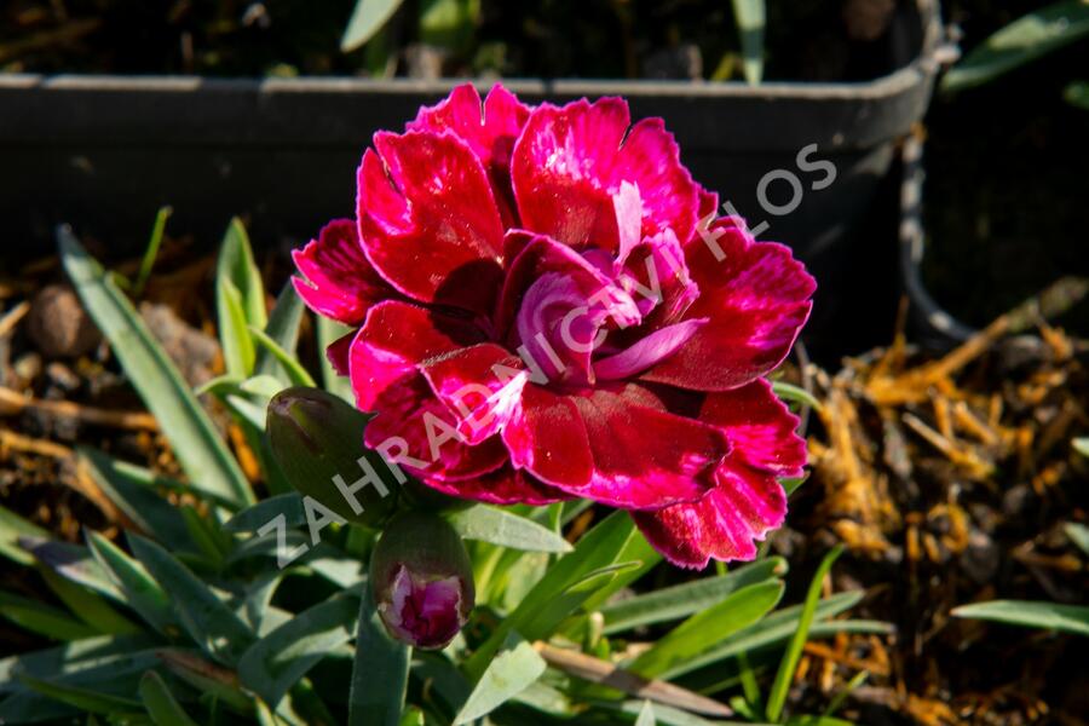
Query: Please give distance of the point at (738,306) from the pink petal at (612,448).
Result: 0.017m
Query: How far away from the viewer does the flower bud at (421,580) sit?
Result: 0.169m
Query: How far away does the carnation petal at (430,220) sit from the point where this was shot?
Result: 0.168m
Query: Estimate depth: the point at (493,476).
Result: 0.158m
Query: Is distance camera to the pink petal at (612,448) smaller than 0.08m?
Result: no
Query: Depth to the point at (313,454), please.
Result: 0.173m
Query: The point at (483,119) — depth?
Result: 0.174m
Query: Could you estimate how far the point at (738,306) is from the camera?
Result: 0.170m
